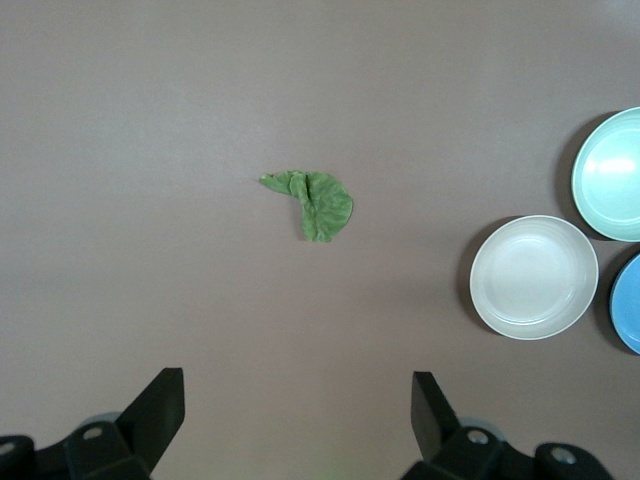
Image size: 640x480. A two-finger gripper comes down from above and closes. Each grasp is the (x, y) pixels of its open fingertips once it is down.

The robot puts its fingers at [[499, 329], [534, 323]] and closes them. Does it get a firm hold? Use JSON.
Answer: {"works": false, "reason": "too_narrow"}

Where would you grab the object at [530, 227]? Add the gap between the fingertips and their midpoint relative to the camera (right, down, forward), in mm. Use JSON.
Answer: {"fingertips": [[514, 343], [520, 309]], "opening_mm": 57, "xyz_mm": [316, 134, 626]}

